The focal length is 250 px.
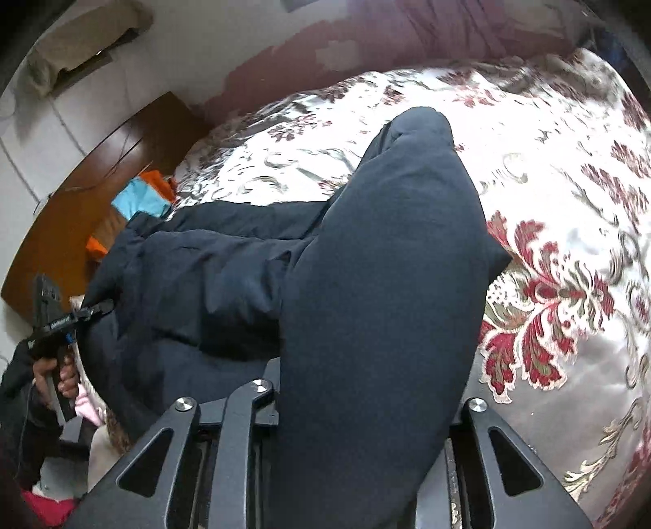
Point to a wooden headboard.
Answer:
(81,195)

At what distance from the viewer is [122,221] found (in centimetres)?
76.8

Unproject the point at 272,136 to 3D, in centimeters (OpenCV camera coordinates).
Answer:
(-14.2, -35.2, 55.6)

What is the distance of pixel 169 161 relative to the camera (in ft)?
3.498

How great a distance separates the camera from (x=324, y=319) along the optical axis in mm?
79

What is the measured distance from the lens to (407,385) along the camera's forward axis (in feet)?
0.203

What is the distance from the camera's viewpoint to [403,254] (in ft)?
0.261

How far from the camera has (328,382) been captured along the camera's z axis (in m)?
0.068

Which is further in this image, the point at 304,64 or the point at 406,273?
the point at 304,64

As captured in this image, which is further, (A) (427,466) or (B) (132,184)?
(B) (132,184)

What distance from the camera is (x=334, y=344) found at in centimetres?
7.3

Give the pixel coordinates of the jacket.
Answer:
(195, 285)

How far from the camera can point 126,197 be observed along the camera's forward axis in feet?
2.681

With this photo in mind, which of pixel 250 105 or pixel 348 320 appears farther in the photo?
pixel 250 105

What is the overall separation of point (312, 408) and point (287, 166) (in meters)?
0.473

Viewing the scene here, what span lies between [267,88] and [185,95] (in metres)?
0.589

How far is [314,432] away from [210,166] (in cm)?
120.4

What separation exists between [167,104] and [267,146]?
120.0 cm

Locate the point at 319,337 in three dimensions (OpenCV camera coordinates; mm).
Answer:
(-3, 20, 77)
